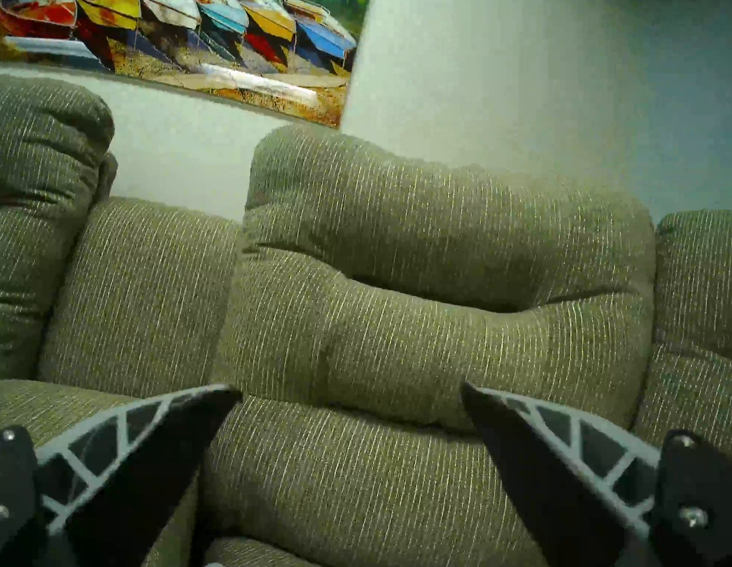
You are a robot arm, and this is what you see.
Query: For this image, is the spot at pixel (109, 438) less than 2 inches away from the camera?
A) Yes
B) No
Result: B) No
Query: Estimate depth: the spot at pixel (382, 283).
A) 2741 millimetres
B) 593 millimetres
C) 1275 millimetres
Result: B) 593 millimetres
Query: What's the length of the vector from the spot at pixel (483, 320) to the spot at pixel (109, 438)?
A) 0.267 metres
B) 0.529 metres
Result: B) 0.529 metres
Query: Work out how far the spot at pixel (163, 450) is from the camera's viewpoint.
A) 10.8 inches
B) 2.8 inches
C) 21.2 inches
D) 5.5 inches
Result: B) 2.8 inches
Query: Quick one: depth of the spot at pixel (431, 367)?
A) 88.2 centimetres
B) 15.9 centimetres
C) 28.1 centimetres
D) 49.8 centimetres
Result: D) 49.8 centimetres
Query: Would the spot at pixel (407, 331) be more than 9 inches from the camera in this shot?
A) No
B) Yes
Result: B) Yes
